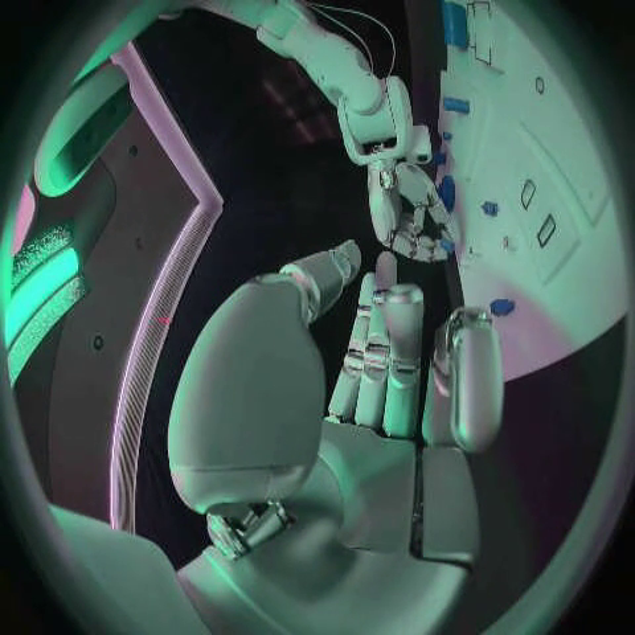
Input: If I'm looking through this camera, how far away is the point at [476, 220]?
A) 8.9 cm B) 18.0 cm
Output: B
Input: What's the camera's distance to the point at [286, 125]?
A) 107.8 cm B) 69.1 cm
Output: A
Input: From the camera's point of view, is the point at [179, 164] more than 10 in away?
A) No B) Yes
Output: B
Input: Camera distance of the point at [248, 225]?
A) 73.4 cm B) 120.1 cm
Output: B
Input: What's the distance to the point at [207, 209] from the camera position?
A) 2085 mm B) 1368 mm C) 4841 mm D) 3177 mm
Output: B
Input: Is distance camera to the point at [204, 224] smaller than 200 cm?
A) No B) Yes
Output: B
